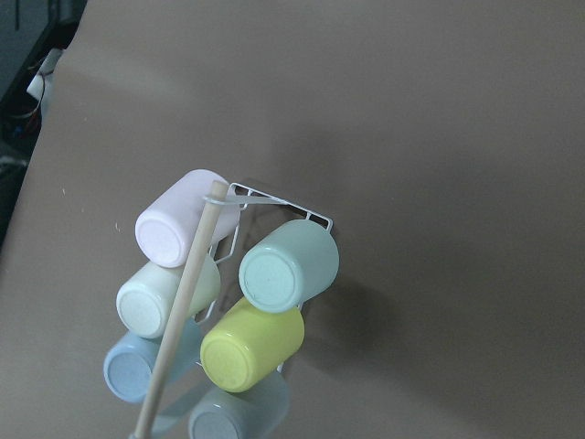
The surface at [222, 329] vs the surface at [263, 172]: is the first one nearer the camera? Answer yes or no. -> yes
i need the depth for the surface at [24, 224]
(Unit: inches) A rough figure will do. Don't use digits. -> twenty-six inches
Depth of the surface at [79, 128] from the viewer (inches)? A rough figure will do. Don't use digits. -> twenty-three inches
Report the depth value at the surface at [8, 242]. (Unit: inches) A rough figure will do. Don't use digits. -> twenty-seven inches
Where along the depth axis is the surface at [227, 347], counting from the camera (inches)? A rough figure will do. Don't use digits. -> thirteen inches
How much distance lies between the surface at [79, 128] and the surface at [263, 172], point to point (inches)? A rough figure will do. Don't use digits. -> eleven inches
